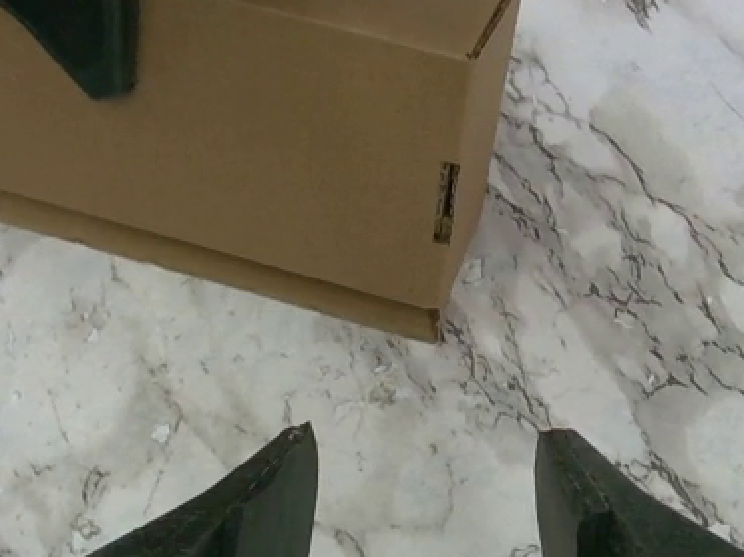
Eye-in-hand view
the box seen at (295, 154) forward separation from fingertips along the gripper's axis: 98 mm.
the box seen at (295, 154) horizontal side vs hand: Left.
